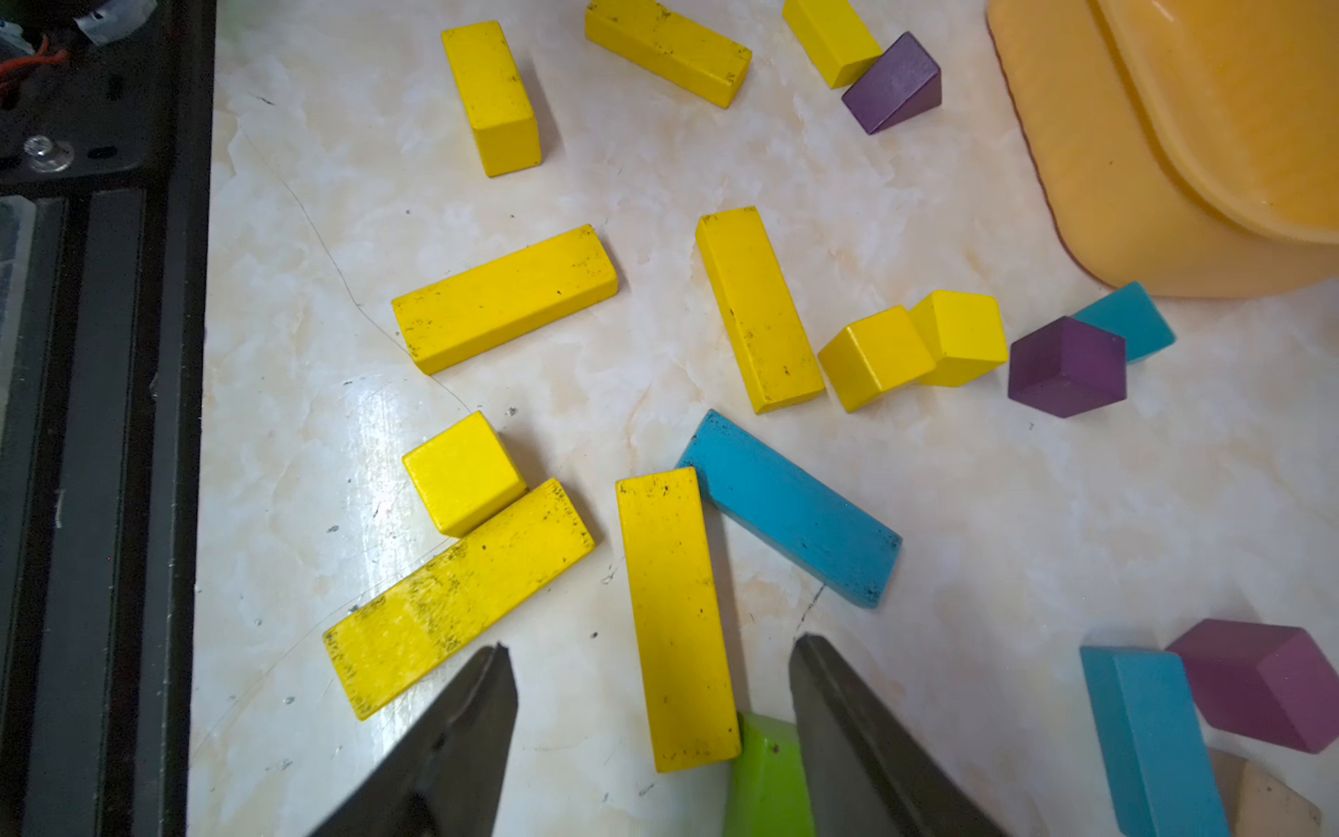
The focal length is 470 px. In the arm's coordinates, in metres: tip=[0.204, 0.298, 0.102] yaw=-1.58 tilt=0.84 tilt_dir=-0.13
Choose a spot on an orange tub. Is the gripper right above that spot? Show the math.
Orange tub: pixel (1130, 217)
Going straight down, the gripper lands at: (623, 635)
Error right in the picture ≈ 0.229 m
Error up in the picture ≈ 0.166 m
Picture right, in the arm's axes = (cos(yaw), sin(yaw)) = (cos(-1.58), sin(-1.58)) = (-0.009, -1.000)
Picture up, in the arm's axes = (-sin(yaw), cos(yaw)) = (1.000, -0.009)
Move = error right · picture right + error up · picture up = 0.229 · (-0.009, -1.000) + 0.166 · (1.000, -0.009) = (0.164, -0.230) m
Goal = tip + move = (0.204, 0.298) + (0.164, -0.230) = (0.368, 0.068) m
Length of the move = √(0.164² + (-0.230)²) = 0.282 m
Lined up (within 0.02 m)? 0.282 ≥ 0.02, so no
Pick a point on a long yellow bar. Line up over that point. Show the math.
Long yellow bar: pixel (670, 579)
Going straight down, the gripper lands at: (623, 635)
Error right in the picture ≈ 0.015 m
Error up in the picture ≈ 0.018 m
Picture right, in the arm's axes = (cos(yaw), sin(yaw)) = (cos(-1.58), sin(-1.58)) = (-0.009, -1.000)
Picture up, in the arm's axes = (-sin(yaw), cos(yaw)) = (1.000, -0.009)
Move = error right · picture right + error up · picture up = 0.015 · (-0.009, -1.000) + 0.018 · (1.000, -0.009) = (0.018, -0.015) m
Goal = tip + move = (0.204, 0.298) + (0.018, -0.015) = (0.222, 0.283) m
Length of the move = √(0.018² + (-0.015)²) = 0.023 m
Lined up before the move (within 0.02 m)? 0.023 ≥ 0.02, so no
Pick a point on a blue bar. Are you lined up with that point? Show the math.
Blue bar: pixel (791, 508)
Going straight down, the gripper lands at: (623, 635)
Error right in the picture ≈ 0.064 m
Error up in the picture ≈ 0.044 m
Picture right, in the arm's axes = (cos(yaw), sin(yaw)) = (cos(-1.58), sin(-1.58)) = (-0.009, -1.000)
Picture up, in the arm's axes = (-sin(yaw), cos(yaw)) = (1.000, -0.009)
Move = error right · picture right + error up · picture up = 0.064 · (-0.009, -1.000) + 0.044 · (1.000, -0.009) = (0.043, -0.064) m
Goal = tip + move = (0.204, 0.298) + (0.043, -0.064) = (0.247, 0.234) m
Length of the move = √(0.043² + (-0.064)²) = 0.077 m
Lined up (within 0.02 m)? 0.077 ≥ 0.02, so no
